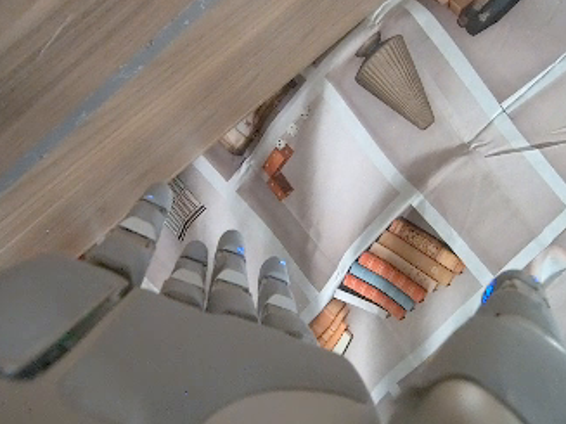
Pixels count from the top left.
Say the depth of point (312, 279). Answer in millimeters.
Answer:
approximately 536 mm
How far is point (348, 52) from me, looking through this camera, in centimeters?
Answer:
approximately 51.7 cm
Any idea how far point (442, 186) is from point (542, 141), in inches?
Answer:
approximately 5.6 in
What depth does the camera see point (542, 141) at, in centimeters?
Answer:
approximately 52.0 cm
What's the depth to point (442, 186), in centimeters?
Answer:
approximately 52.4 cm
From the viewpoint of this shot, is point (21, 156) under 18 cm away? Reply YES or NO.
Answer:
NO
